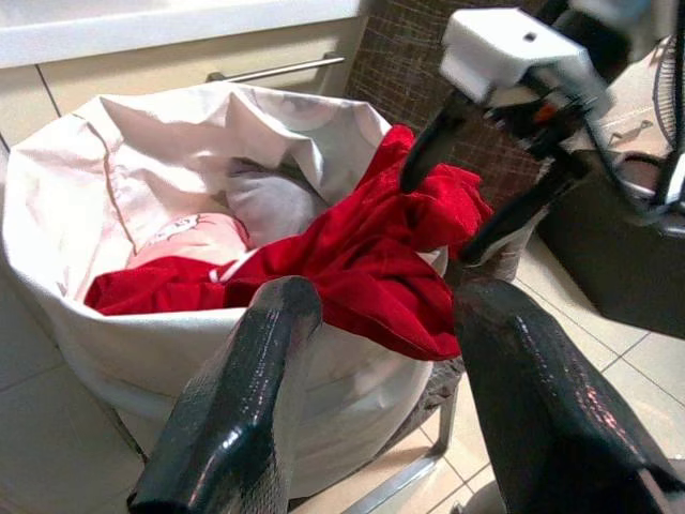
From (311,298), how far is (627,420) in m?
0.058

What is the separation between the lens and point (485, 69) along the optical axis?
183 millimetres

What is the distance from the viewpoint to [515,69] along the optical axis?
17.7 centimetres

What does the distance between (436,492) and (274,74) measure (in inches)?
33.15

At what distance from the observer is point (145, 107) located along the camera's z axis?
424 mm

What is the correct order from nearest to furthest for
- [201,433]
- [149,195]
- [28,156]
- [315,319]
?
[201,433] → [315,319] → [28,156] → [149,195]

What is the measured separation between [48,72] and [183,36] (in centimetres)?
13.7

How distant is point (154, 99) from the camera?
42.8cm

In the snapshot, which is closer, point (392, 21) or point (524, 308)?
point (524, 308)

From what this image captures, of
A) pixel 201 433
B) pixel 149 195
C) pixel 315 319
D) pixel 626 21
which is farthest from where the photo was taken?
pixel 149 195

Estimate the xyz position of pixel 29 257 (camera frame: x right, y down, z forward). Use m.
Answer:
(-0.214, 0.001, 0.293)

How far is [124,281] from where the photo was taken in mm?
348

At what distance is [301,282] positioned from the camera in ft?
0.304

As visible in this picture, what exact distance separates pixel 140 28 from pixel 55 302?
31.8 centimetres

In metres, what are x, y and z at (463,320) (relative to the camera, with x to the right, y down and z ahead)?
(0.025, 0.014, 0.092)

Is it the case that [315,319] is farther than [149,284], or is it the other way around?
[149,284]

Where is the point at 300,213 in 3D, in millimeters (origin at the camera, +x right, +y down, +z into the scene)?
(-53, -49, 503)

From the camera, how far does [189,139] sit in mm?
477

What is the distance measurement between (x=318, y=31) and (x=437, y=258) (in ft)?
1.402

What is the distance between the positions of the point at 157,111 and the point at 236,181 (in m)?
0.118

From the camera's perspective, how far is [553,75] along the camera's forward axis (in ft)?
0.596

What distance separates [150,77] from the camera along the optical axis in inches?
19.11
